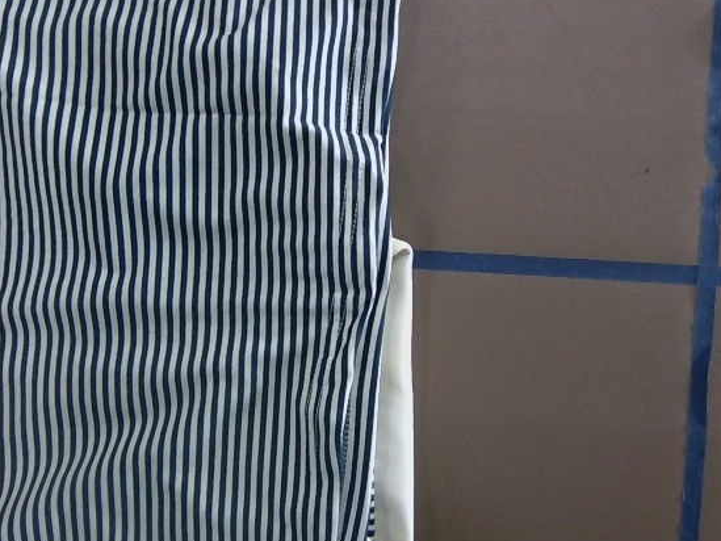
> At what distance from the camera does the point at <372, 125> appear?
Options: 30.8 centimetres | 54.3 centimetres
30.8 centimetres
> What depth does the camera see the point at <313, 412> at?
Options: 98.7 centimetres | 29.9 centimetres | 16.5 centimetres | 54.4 centimetres
29.9 centimetres
> What depth would a depth sensor at the camera report for the point at <239, 280>?
Options: 16.4 centimetres | 30.0 centimetres
30.0 centimetres
> What's the range from the camera to the point at <671, 465>?
Options: 18.4 centimetres | 31.5 centimetres
31.5 centimetres
> Distance of the point at <407, 46> from the lens?
Options: 62.6 centimetres | 7.8 centimetres | 15.6 centimetres | 31.3 centimetres
31.3 centimetres
> What is the depth value of the point at <357, 160>?
Options: 59.7 centimetres | 29.3 centimetres | 121.7 centimetres | 248.2 centimetres
29.3 centimetres
